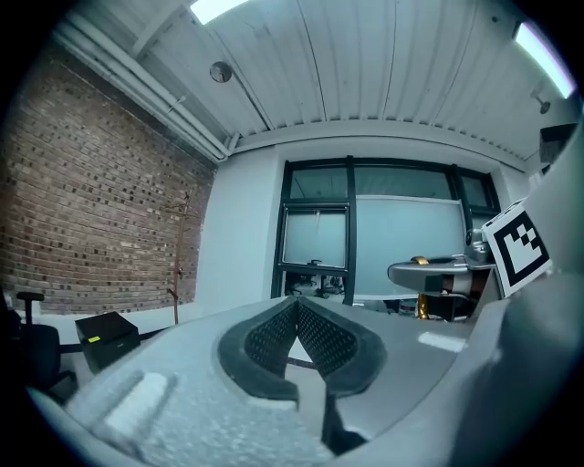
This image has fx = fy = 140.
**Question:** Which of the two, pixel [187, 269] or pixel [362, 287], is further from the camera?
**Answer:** Of pixel [187, 269] and pixel [362, 287], the one farther from the camera is pixel [187, 269].

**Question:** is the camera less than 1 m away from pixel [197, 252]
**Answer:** no

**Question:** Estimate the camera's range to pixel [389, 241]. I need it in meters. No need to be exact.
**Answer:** The estimated depth of pixel [389, 241] from the camera is 1.4 m.

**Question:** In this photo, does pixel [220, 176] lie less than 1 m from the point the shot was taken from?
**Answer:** no

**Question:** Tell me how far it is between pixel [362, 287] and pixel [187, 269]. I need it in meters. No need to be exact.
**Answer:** The real-world distance between pixel [362, 287] and pixel [187, 269] is approximately 2.2 m.

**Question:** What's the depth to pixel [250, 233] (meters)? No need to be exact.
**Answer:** As far as I can tell, pixel [250, 233] is 1.5 m from the camera.

